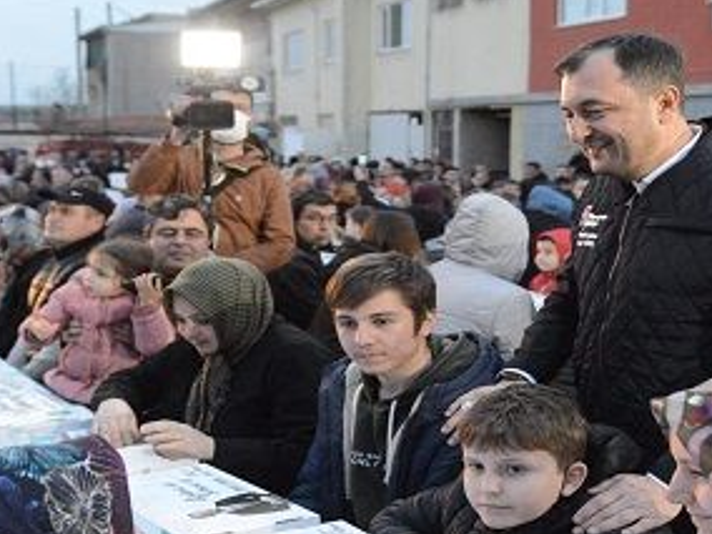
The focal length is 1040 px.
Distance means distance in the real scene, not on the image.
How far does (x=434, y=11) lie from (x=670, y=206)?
20.5 metres

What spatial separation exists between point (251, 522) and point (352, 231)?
5.83 m

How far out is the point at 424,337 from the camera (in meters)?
2.85

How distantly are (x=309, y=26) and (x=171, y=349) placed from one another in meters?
25.0

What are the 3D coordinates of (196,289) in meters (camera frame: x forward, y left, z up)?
(3.05, 0.46, -0.07)

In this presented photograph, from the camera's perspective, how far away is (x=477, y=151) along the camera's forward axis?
70.2ft

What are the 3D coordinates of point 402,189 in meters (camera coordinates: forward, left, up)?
(12.36, -0.55, 0.92)

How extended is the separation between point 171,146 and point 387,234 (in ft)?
5.03

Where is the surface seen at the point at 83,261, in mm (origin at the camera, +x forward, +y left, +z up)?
(4906, 1274, 23)

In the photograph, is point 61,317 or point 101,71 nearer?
point 61,317

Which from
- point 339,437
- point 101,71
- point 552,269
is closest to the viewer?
point 339,437

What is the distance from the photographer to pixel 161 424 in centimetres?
284

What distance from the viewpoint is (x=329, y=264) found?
19.5 ft

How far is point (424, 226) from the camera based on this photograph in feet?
30.7

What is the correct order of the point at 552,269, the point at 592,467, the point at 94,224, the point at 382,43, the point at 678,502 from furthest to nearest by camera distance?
the point at 382,43, the point at 552,269, the point at 94,224, the point at 592,467, the point at 678,502

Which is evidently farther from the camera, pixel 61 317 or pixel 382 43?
pixel 382 43

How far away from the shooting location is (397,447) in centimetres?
273

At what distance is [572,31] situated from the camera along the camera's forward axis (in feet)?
57.8

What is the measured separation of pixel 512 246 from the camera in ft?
15.1

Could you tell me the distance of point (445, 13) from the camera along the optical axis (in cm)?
2169

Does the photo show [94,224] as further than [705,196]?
Yes

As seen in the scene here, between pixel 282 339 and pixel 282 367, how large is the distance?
0.29ft

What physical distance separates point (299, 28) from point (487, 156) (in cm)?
935
